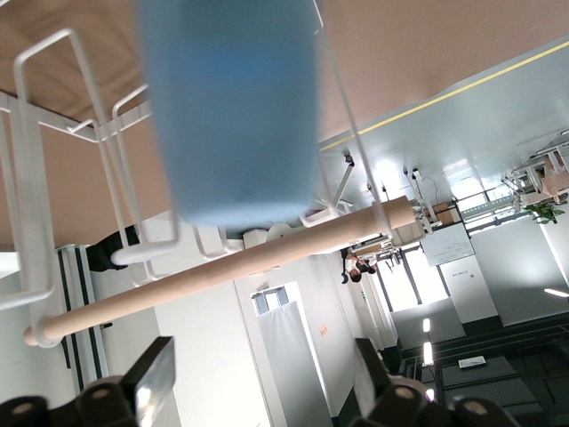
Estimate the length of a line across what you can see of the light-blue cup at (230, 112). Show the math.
True size ≈ 6.4 cm
Edges: (153, 114), (316, 111)
Size in pixels = √((316 - 153)² + (114 - 111)²) = 163 px
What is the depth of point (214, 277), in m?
0.19
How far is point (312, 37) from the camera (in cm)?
14.7
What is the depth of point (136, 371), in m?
0.12
